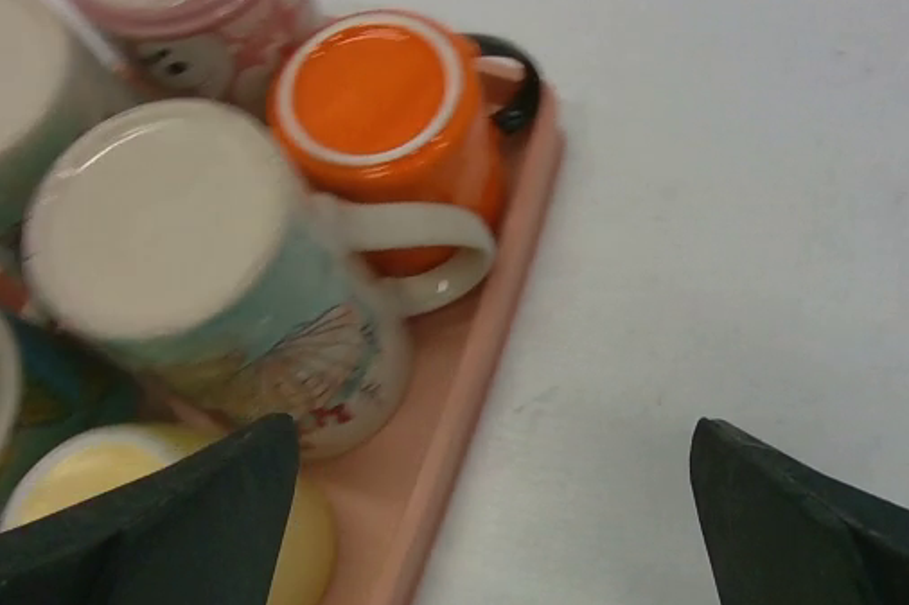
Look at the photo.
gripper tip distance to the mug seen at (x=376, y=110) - 164 mm
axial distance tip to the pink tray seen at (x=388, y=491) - 67 mm
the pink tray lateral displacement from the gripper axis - 48 mm to the left
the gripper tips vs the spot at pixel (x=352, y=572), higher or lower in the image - higher
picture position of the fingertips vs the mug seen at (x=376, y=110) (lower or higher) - lower
